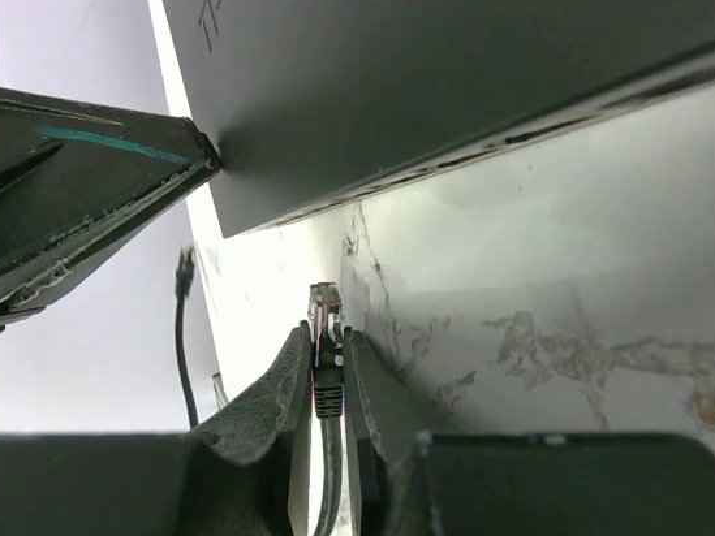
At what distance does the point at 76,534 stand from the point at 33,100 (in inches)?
5.01

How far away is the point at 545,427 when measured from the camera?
3.47 inches

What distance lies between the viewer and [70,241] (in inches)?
4.95

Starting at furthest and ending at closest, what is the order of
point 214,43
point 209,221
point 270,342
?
1. point 209,221
2. point 270,342
3. point 214,43

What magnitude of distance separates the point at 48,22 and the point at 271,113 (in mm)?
367

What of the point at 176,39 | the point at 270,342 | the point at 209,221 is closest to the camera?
the point at 176,39

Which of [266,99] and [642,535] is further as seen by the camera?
[266,99]

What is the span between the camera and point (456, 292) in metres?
0.102

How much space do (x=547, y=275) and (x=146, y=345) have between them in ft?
1.633

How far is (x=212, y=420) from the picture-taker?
0.266 ft

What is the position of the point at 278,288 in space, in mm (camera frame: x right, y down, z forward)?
(-35, 9, 222)

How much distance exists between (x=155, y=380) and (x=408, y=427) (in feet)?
1.673

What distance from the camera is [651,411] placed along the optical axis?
6.8 centimetres

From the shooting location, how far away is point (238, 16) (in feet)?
0.326

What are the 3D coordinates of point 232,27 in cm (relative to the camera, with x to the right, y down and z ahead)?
(-2.6, -5.0, 10.4)

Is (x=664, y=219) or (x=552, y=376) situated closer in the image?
(x=664, y=219)

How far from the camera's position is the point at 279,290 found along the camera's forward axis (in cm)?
22.1

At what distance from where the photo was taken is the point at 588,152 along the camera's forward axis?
67mm

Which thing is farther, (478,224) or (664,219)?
(478,224)

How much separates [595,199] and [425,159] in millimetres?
26

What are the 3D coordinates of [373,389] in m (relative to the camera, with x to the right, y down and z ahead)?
(0.003, 0.023, 0.096)

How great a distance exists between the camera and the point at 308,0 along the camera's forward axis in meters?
0.072

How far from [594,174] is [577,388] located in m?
0.033
